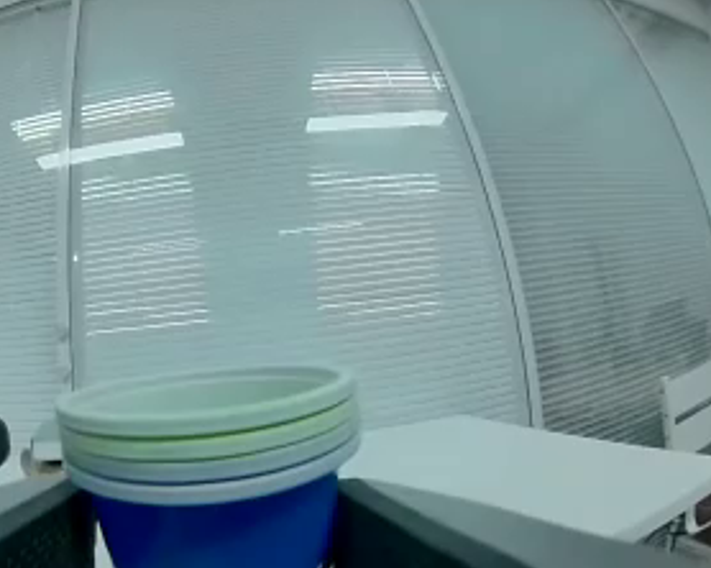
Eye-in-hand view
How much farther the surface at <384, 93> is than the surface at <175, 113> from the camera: 17 cm.
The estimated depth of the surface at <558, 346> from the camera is 101 cm.
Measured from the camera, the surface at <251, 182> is 90 cm away.
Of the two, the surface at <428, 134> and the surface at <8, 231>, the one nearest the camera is the surface at <8, 231>.
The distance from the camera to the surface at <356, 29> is 109 cm.
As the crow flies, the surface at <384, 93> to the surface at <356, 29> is 25 cm.
